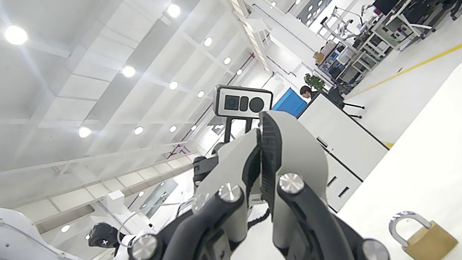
The padlock @ (422,238) width in millimeters? No need to be exact.

45

How long is the padlock @ (422,238) please in millimeters? No need to be exact.

64

